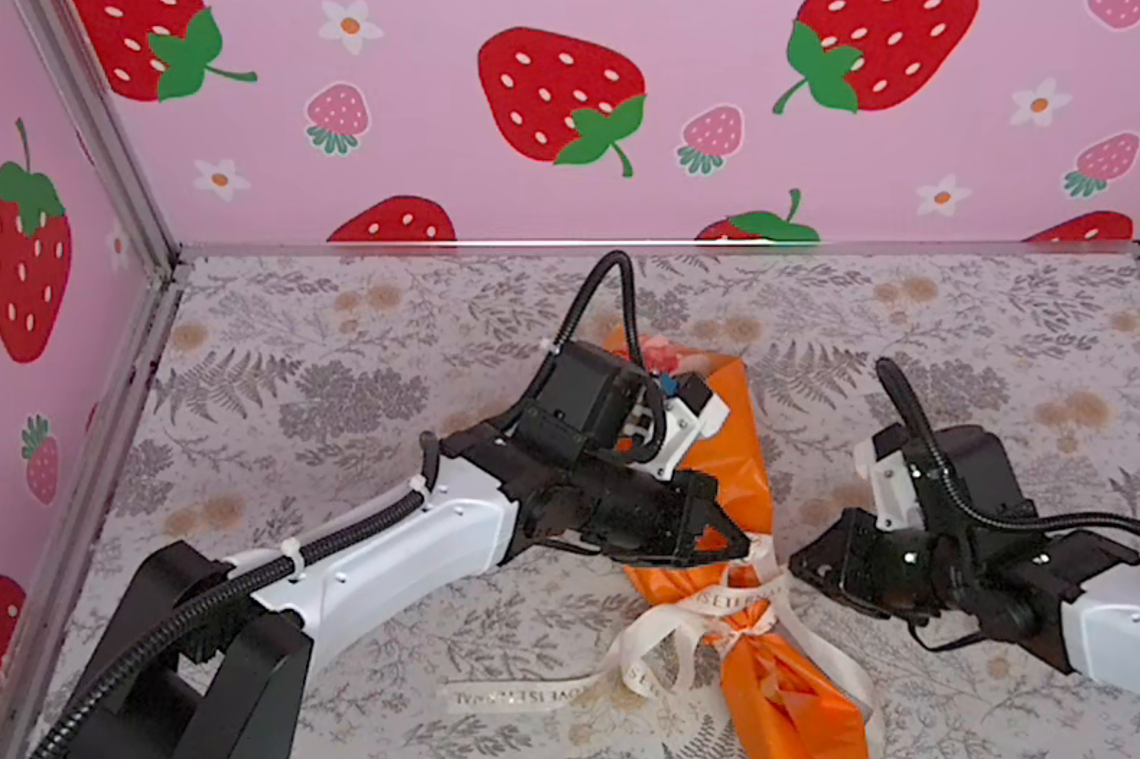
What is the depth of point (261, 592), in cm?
48.9
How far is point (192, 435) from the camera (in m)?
1.076
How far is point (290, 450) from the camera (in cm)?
106.5
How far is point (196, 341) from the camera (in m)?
1.158
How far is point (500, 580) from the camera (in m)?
0.969
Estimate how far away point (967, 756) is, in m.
0.868
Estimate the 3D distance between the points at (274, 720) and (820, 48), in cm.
85.2
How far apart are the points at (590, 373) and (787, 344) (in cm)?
49.4
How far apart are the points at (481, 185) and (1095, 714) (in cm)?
81.2
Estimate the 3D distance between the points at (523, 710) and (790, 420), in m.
0.402
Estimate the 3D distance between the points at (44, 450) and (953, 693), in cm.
87.9
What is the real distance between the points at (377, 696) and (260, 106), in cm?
62.3
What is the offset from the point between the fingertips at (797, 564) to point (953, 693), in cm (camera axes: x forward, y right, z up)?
2.8, 13.9, -11.6
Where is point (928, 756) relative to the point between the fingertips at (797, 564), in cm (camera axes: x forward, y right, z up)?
-0.9, 10.7, -15.6
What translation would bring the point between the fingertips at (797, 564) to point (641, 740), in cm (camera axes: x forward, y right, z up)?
-0.2, -13.0, -14.6
